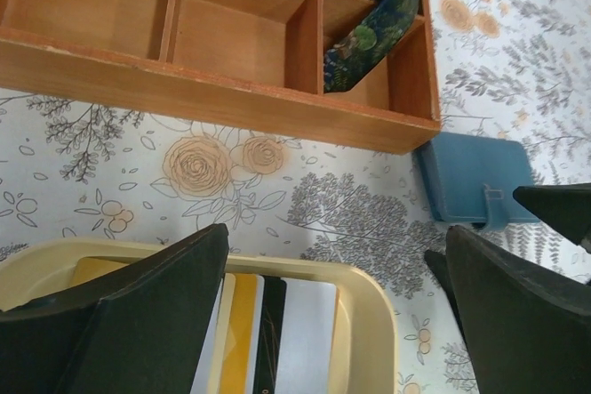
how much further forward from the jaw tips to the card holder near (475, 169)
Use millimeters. 116 mm
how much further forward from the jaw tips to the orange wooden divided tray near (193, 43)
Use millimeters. 146 mm
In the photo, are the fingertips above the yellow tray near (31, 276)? yes
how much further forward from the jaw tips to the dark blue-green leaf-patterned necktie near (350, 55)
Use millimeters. 156 mm
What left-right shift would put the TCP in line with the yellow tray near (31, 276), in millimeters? 142 mm left
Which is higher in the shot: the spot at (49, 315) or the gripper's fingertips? the gripper's fingertips
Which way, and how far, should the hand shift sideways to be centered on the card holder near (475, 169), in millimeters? 104 mm right
